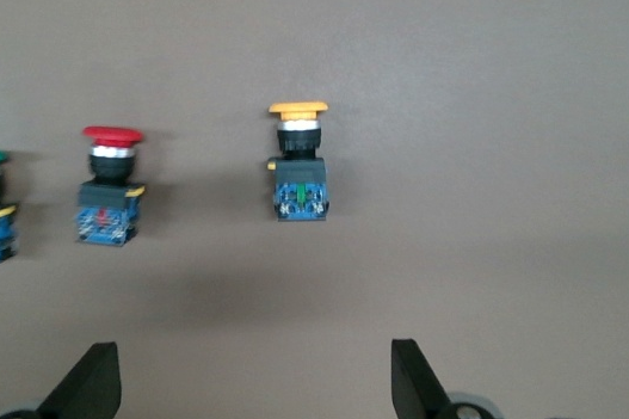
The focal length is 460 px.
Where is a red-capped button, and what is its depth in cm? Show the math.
Position in the image: (106, 136)
Edge pixels: (83, 134), (142, 139)
Size in the image = sqrt((142 - 83)**2 + (139 - 134)**2) = 59 px
Actual size ~ 3.8 cm
Distance from the camera = focal length * actual size / size in the image = 460 * 3.8 / 59 = 29.6 cm
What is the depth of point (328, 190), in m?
0.335
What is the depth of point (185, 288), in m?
0.342
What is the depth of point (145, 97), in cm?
32.9
